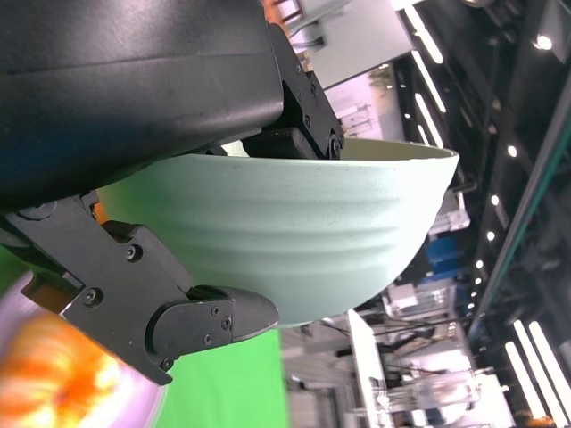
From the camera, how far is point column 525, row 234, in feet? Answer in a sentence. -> It's about 15.0 feet away.
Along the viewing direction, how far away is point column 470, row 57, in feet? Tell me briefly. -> Approximately 14.1 feet.
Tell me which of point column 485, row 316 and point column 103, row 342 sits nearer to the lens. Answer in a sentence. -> Point column 103, row 342 is in front.
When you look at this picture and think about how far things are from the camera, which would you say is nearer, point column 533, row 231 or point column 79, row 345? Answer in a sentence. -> That would be point column 79, row 345.
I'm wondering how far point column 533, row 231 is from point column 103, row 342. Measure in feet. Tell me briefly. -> ~17.6 feet
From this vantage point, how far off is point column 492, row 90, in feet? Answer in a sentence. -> It's 13.9 feet away.
